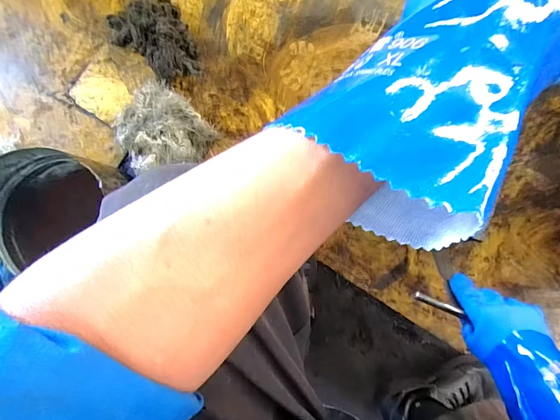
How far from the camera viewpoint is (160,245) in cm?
13.4

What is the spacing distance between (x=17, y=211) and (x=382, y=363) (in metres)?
0.78

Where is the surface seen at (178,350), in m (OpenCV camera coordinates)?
(-0.041, 0.058, 0.137)

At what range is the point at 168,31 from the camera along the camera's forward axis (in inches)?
25.88

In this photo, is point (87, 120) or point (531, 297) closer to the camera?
point (531, 297)

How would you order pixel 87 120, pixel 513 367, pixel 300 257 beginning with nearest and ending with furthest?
pixel 300 257 → pixel 513 367 → pixel 87 120

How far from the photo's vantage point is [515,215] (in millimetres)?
652

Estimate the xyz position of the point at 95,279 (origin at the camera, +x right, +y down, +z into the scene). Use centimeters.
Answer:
(-7.1, 2.7, 13.3)

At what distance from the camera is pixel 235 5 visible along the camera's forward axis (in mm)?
728

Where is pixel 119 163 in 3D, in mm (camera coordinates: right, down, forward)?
(-327, -96, 704)

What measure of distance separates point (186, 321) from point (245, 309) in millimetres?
29

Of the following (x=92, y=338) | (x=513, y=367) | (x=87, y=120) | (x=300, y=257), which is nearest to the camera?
(x=92, y=338)

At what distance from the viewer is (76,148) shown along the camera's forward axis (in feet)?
2.38

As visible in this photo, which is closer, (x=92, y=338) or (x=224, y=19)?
(x=92, y=338)

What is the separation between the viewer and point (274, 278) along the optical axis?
0.505ft

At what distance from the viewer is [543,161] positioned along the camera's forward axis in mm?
660

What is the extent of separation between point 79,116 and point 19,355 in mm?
746

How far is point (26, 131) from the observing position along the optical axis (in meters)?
0.73

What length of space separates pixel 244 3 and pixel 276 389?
0.76 m

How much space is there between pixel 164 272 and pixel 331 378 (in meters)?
0.64

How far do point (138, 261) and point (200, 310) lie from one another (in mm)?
32

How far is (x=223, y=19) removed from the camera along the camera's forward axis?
72.8 cm
